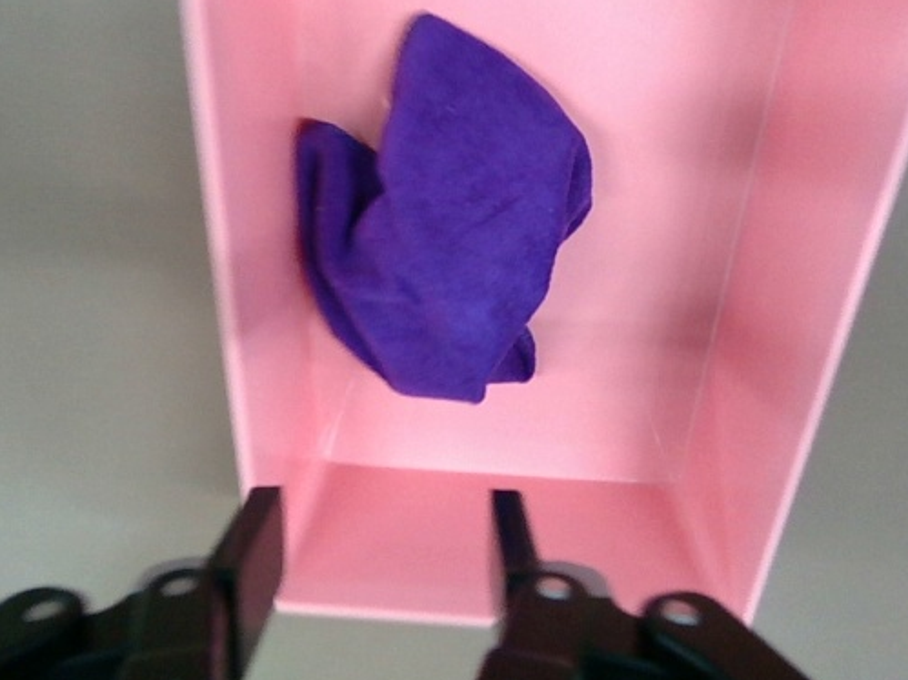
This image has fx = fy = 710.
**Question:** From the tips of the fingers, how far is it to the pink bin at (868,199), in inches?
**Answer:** Approximately 8 in.

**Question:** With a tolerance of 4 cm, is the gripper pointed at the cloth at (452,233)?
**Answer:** No.

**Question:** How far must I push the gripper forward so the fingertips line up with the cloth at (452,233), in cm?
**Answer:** Approximately 14 cm.

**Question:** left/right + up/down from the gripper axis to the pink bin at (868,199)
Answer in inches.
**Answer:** 7 in right, 3 in up.

